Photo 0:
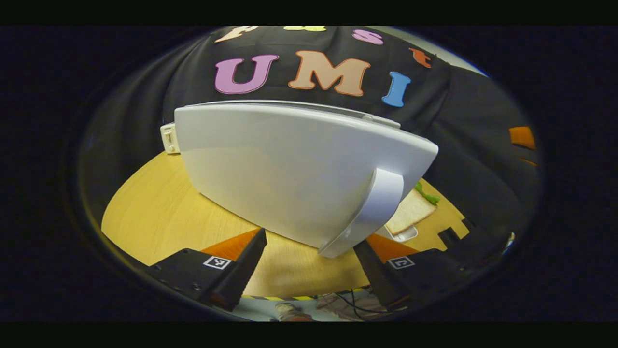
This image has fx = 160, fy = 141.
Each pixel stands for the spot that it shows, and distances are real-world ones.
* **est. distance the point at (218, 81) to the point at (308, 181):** 740 millimeters
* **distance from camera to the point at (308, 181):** 125 millimeters
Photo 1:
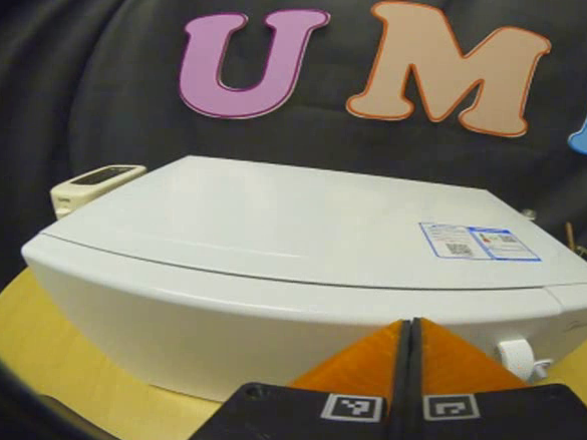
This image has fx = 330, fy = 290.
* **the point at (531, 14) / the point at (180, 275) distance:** 672 millimeters
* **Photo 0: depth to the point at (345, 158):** 98 millimeters
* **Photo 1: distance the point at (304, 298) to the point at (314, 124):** 456 millimeters
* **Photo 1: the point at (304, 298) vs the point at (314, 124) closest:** the point at (304, 298)
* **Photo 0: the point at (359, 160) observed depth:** 95 millimeters
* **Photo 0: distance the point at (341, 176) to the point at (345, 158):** 16 millimeters
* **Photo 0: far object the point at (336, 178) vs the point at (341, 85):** the point at (341, 85)
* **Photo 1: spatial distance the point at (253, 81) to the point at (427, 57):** 314 millimeters
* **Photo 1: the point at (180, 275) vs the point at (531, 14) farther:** the point at (531, 14)
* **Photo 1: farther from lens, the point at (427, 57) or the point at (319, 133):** the point at (319, 133)
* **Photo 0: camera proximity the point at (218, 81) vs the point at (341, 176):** the point at (341, 176)
